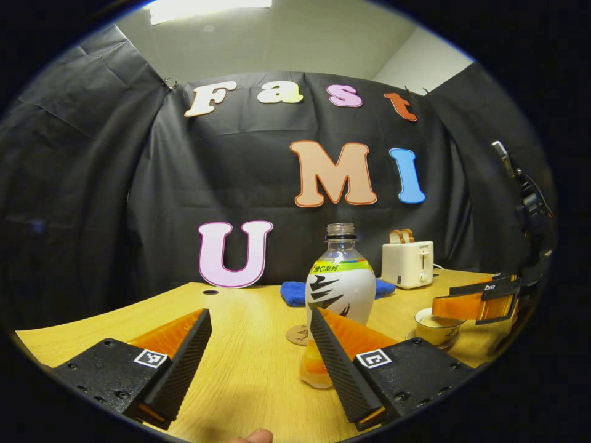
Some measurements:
From the lens, the spot at (153,213) is about 0.663m away.
Measured from the camera, the spot at (380,277) is 0.736m away.
In camera coordinates, the spot at (210,226) has a depth of 0.710m.
